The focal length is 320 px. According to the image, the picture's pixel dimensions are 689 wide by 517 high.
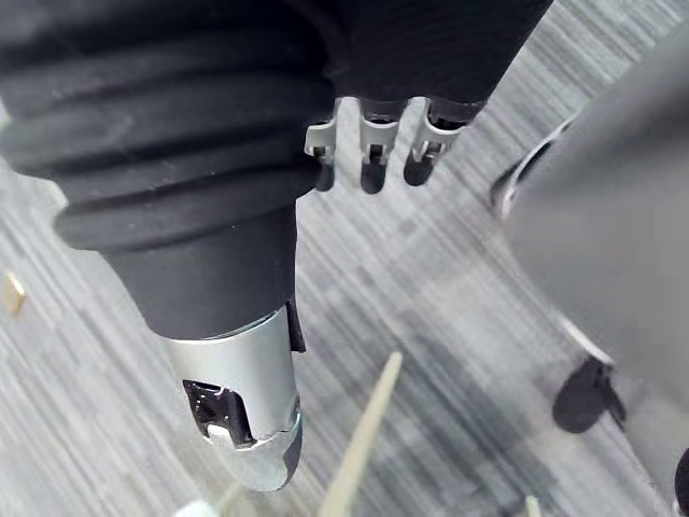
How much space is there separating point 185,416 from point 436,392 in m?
0.60

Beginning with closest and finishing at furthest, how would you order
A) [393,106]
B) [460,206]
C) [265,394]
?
1. [265,394]
2. [393,106]
3. [460,206]

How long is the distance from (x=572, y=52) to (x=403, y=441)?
0.71m

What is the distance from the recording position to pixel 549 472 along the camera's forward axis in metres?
0.55

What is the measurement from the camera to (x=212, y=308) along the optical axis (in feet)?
0.22

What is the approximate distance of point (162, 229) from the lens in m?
0.05

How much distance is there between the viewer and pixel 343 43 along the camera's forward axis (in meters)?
0.06

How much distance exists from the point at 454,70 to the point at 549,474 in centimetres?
70.5

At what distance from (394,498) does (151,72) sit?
0.78 m

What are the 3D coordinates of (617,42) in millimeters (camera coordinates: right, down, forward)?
(423, -341, 479)

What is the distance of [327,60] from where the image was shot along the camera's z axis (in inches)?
2.37

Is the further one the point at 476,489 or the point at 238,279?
the point at 476,489

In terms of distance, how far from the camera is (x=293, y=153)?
57 mm

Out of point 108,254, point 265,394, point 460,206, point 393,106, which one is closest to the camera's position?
point 108,254

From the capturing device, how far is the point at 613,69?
48.3 cm

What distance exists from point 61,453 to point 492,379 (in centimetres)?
124.6

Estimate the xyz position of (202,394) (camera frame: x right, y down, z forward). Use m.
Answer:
(-0.034, 0.032, 0.083)

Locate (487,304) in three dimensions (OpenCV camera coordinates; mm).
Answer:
(262, 60, 563)

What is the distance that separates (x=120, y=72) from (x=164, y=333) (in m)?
0.05

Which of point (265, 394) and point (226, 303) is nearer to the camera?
point (226, 303)

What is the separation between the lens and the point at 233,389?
0.262 feet

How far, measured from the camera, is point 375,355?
63.0 cm

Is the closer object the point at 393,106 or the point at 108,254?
the point at 108,254
